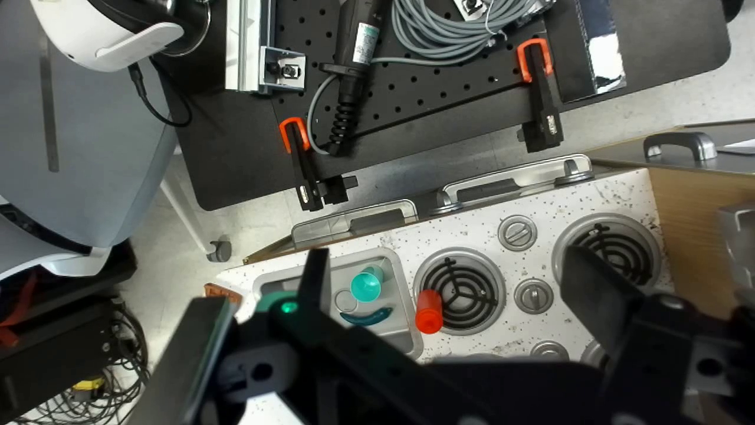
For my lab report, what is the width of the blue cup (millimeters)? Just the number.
43

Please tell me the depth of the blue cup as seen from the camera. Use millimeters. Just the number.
647

